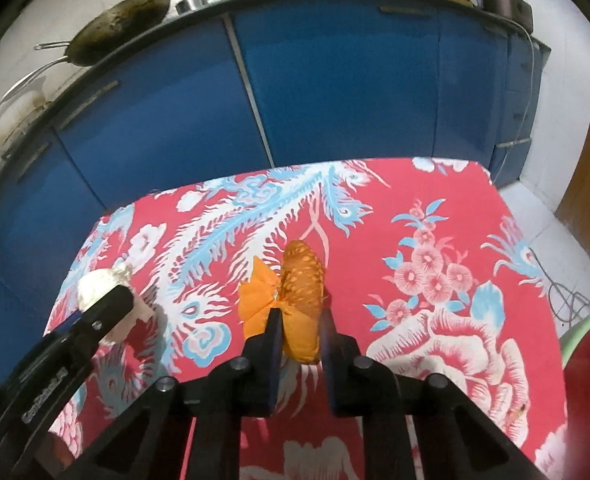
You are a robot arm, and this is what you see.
the surface at (x=450, y=351) distance from viewpoint ... 110 mm
the surface at (x=201, y=233) camera range ... 228 mm
the surface at (x=171, y=251) compared to the surface at (x=440, y=223), nearer ... The surface at (x=440, y=223)
camera depth of the surface at (x=248, y=369) ... 74 mm
the surface at (x=402, y=115) camera distance ... 506 mm
the surface at (x=183, y=178) observed depth ... 462 mm
